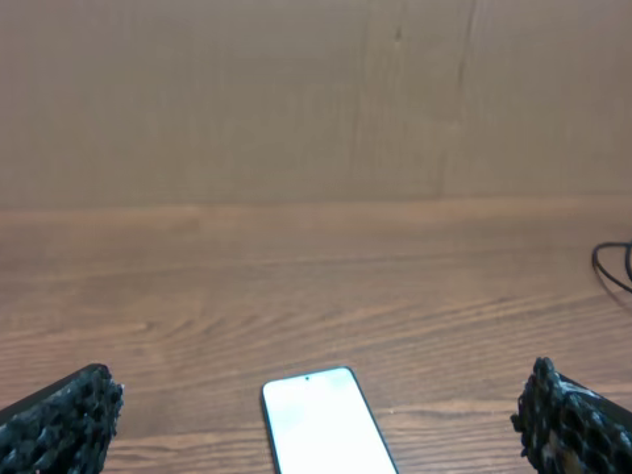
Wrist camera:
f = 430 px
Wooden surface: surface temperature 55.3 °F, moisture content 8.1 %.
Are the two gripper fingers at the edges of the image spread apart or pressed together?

The two gripper fingers are spread apart.

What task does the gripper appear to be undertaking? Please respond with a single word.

Grasping

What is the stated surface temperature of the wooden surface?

The stated surface temperature of the wooden surface is 55.3 °F.

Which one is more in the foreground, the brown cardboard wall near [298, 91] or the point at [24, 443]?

the point at [24, 443]

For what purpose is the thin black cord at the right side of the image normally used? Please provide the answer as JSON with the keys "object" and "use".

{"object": "thin black cord", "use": "carrying electrical power or signals"}

